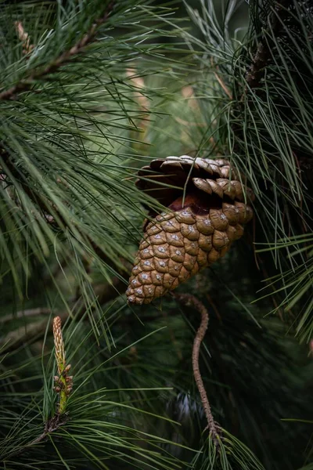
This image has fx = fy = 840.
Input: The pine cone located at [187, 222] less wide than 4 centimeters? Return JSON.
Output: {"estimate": false}
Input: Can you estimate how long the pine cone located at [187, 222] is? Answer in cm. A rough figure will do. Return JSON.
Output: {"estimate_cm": 12}
